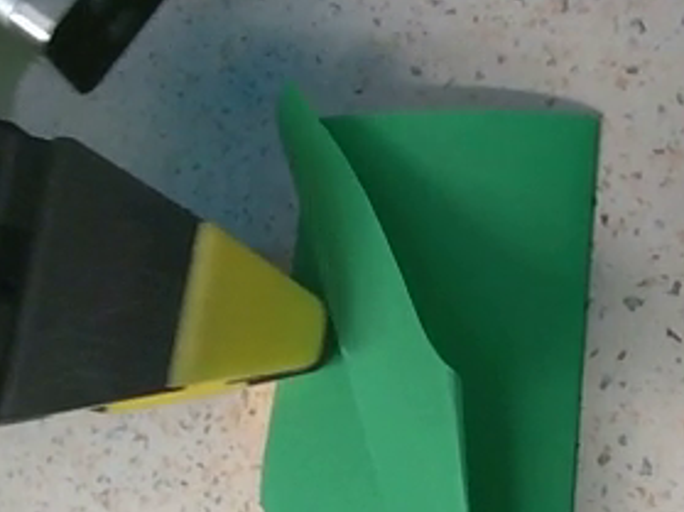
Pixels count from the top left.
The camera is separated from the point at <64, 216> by 0.197 m.
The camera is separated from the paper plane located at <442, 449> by 0.212 m.
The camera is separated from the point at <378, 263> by 0.231 m.
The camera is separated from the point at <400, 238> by 0.249 m.
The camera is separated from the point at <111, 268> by 0.196 m.
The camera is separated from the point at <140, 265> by 0.197 m.
